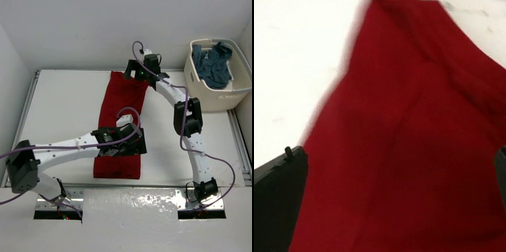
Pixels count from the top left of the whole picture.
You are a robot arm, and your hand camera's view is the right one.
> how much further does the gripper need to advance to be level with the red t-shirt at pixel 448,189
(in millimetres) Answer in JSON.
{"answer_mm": 21}
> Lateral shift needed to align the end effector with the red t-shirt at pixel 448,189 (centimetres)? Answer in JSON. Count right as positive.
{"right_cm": 3.4}
